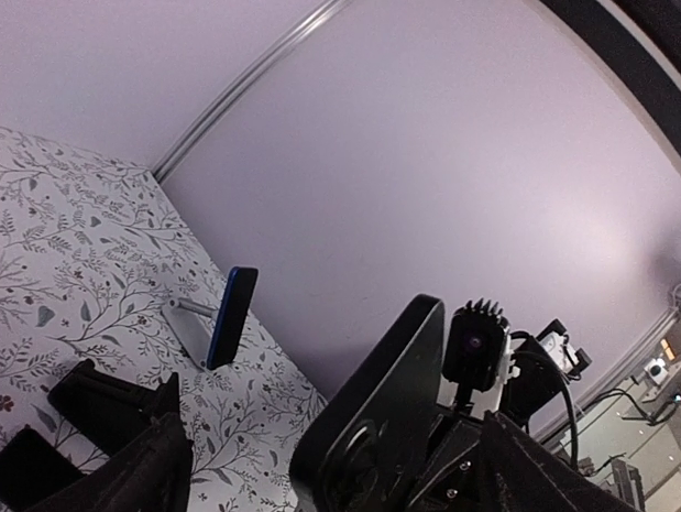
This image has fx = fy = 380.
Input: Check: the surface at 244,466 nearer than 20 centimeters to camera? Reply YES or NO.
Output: NO
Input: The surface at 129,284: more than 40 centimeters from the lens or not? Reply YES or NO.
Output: YES
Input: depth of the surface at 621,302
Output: About 63.7 centimeters
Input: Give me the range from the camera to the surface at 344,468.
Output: About 7.8 centimeters
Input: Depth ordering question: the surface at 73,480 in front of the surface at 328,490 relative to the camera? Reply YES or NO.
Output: NO
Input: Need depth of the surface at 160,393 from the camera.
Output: About 28.0 centimeters
